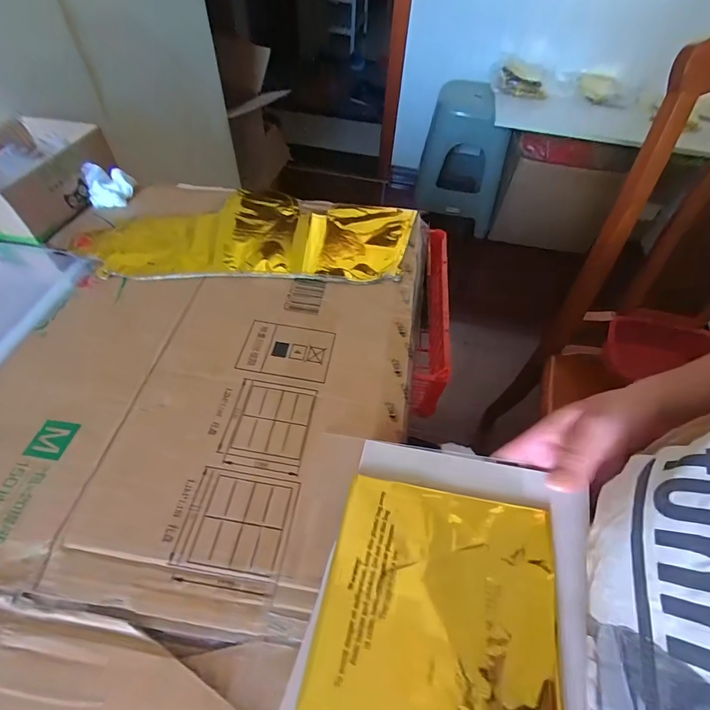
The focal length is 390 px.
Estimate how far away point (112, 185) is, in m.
0.50
